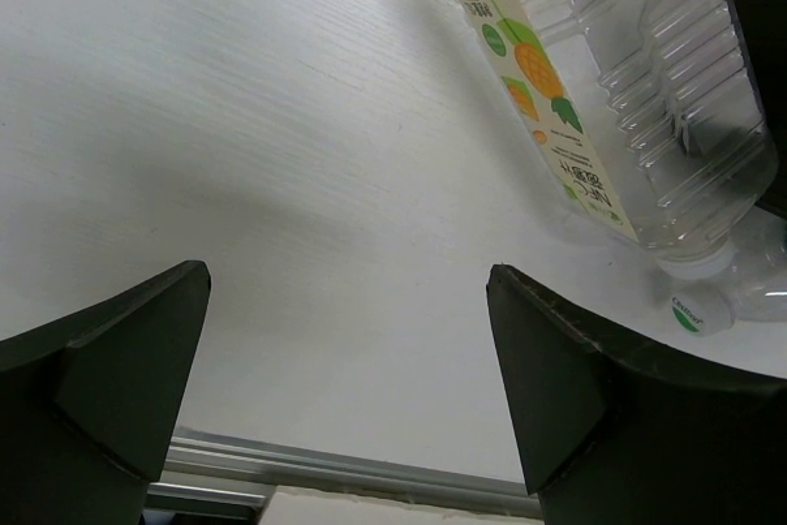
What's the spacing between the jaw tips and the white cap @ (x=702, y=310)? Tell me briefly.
Measured at the fingertips, my distance to the white cap @ (x=702, y=310) is 10.8 inches.

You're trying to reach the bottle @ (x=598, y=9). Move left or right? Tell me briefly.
Relative to the end effector, the bottle @ (x=598, y=9) falls on the right.

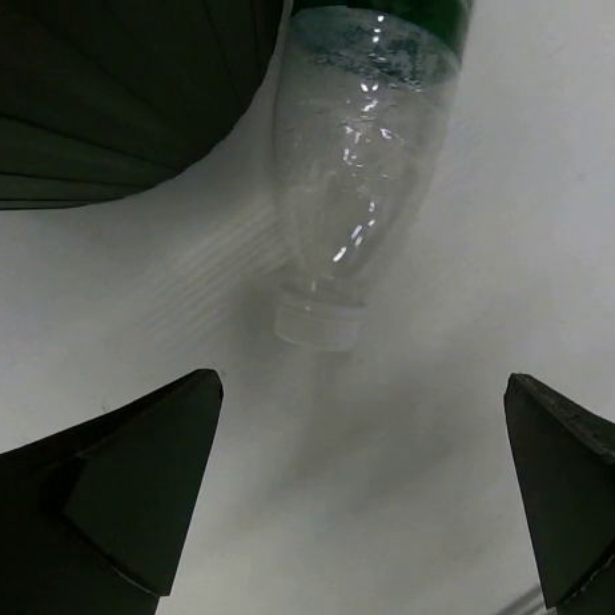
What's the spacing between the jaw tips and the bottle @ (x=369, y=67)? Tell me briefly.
Measured at the fingertips, my distance to the bottle @ (x=369, y=67) is 3.9 inches.

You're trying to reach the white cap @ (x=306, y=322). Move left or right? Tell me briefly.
Relative to the end effector, the white cap @ (x=306, y=322) falls on the left.

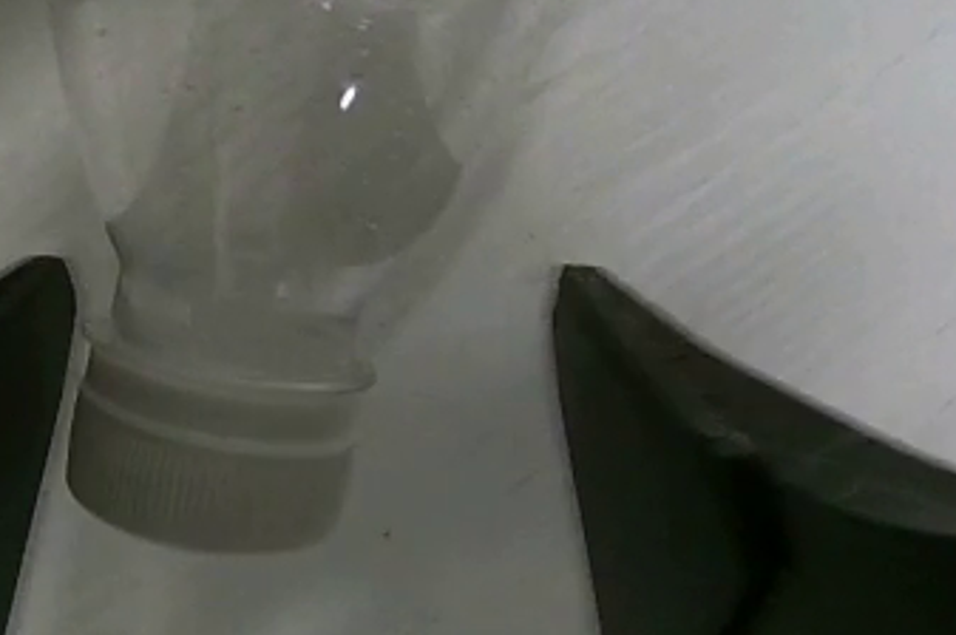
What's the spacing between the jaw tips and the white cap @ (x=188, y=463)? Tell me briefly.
Measured at the fingertips, my distance to the white cap @ (x=188, y=463) is 1.8 inches.

